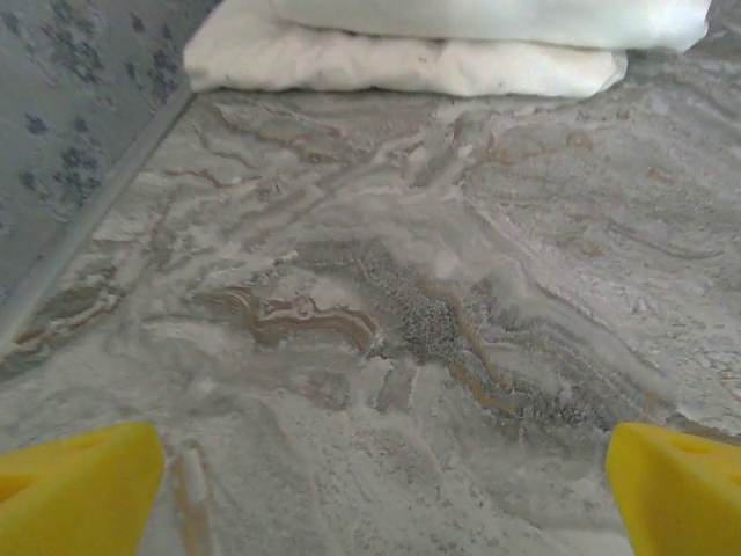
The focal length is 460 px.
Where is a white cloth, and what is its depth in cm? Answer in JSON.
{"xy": [243, 49], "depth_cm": 27.8}
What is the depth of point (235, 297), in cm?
20.5
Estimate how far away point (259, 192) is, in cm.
24.0
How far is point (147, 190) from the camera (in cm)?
24.8
